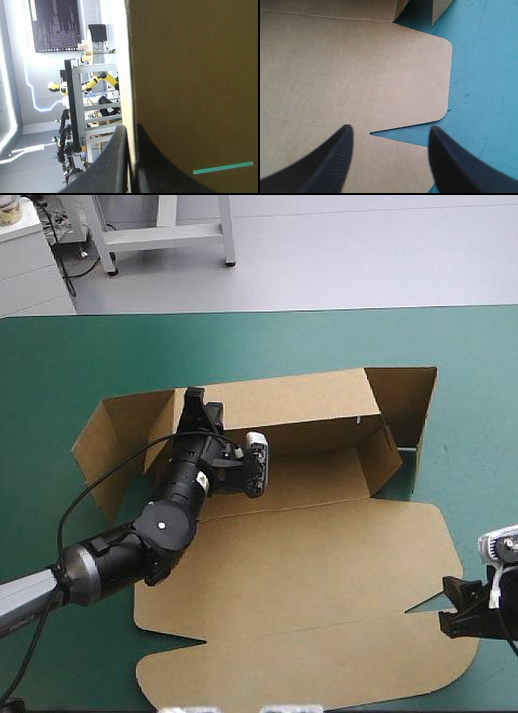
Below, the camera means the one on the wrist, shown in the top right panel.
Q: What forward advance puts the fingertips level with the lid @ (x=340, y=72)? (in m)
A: 0.183 m.
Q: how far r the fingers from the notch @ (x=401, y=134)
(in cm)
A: 14.2 cm.
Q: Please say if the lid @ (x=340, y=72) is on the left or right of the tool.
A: Left.
